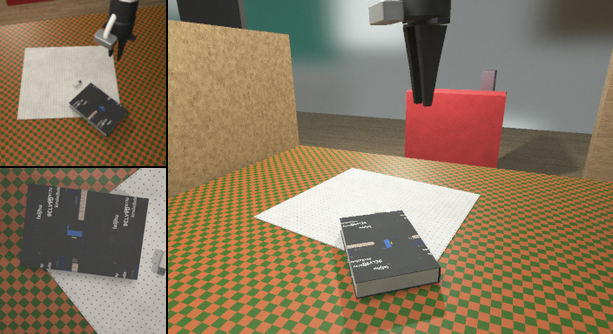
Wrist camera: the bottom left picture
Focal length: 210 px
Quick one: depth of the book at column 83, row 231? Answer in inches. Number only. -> 12.6
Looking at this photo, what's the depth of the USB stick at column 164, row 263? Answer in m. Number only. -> 0.341
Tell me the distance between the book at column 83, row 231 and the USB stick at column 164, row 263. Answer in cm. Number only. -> 14.0
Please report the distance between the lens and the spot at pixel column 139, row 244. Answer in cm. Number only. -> 32.0
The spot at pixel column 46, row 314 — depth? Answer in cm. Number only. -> 36.1
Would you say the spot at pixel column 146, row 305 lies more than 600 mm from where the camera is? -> No.
